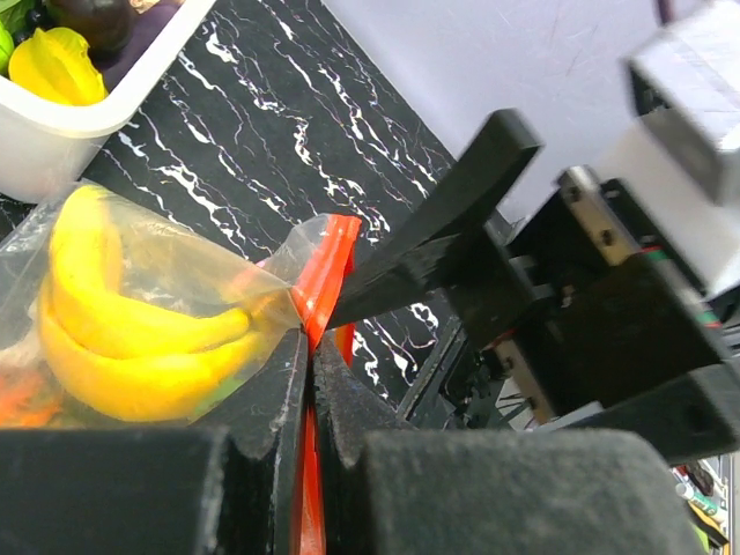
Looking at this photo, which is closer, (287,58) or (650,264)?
(650,264)

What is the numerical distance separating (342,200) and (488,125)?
394mm

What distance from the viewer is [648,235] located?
0.175m

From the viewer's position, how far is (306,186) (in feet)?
1.801

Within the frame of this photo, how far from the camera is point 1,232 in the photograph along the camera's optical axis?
1.106ft

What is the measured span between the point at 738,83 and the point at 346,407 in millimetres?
121

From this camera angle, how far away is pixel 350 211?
579 millimetres

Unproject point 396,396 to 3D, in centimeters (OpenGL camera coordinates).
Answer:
(2.5, -12.1, -51.5)

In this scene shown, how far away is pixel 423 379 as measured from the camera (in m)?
0.547

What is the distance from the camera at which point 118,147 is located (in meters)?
0.423

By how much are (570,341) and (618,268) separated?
3.4 centimetres

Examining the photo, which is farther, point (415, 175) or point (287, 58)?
point (415, 175)

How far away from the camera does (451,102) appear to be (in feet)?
2.497

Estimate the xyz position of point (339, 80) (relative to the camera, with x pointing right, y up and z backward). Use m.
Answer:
(-0.042, 0.261, -0.662)

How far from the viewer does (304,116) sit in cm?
59.3

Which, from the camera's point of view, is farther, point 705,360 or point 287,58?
point 287,58

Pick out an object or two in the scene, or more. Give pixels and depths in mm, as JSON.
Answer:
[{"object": "zipper", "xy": [325, 266], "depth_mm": 160}]

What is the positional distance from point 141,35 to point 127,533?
457 mm
